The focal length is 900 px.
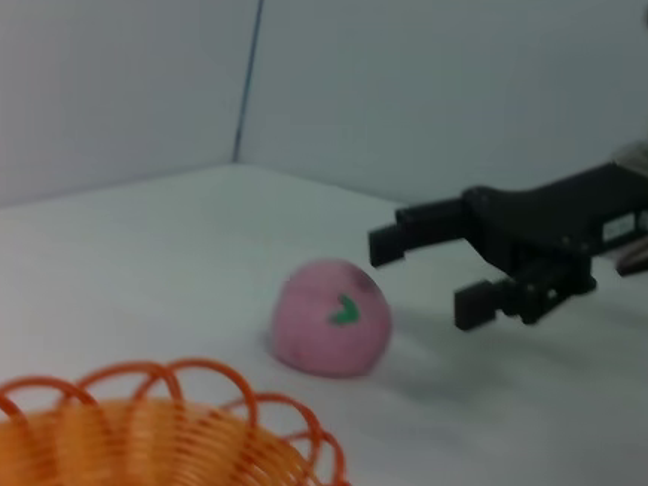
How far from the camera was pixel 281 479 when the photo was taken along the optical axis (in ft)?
1.024

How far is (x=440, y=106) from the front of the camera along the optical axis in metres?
0.788

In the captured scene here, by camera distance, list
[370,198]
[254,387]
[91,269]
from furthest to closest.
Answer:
[370,198], [91,269], [254,387]

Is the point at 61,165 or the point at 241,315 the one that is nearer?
the point at 241,315

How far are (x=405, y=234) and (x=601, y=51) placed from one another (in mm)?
387

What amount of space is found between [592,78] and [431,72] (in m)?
0.134

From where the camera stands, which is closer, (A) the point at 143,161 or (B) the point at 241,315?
(B) the point at 241,315

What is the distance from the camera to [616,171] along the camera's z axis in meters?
0.428

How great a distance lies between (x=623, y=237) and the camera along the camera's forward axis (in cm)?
41.2

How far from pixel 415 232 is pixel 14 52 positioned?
12.07 inches

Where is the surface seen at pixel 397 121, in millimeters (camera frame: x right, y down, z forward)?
(66, -109, 806)

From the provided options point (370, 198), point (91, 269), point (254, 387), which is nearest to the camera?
point (254, 387)

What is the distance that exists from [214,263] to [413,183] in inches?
11.40

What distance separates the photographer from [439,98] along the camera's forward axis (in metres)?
0.787

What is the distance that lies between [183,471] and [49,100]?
0.379m

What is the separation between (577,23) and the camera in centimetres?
73.1

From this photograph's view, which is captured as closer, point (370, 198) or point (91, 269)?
point (91, 269)

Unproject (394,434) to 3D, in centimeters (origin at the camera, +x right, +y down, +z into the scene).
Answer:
(3.1, 8.4, 39.9)

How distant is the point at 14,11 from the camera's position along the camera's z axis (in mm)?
566

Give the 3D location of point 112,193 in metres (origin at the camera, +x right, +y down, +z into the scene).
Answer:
(-0.163, -0.038, 0.696)

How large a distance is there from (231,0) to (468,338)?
1.294ft

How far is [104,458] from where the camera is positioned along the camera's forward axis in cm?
30.5

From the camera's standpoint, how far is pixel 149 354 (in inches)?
17.13
